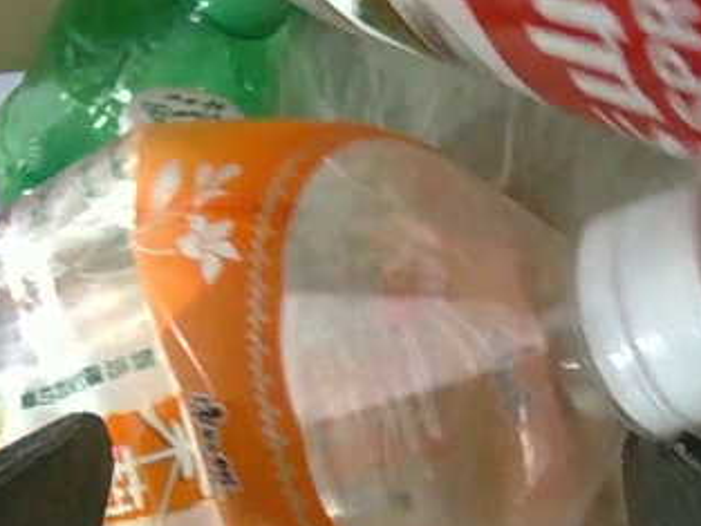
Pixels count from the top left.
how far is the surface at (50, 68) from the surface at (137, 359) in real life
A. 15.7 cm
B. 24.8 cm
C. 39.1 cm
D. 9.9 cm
A. 15.7 cm
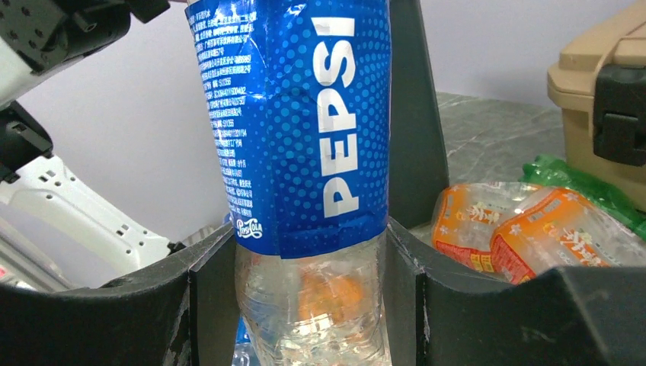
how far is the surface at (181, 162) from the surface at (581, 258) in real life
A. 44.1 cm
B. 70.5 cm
B. 70.5 cm
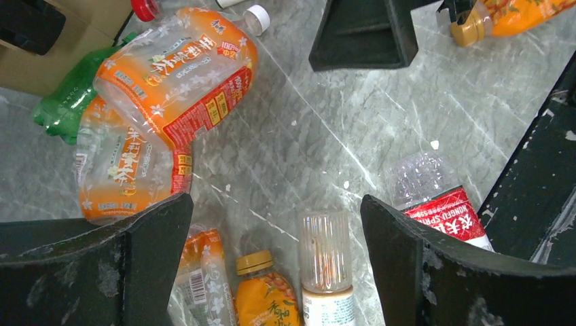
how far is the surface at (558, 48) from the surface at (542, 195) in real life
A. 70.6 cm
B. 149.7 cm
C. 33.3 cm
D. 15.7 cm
D. 15.7 cm
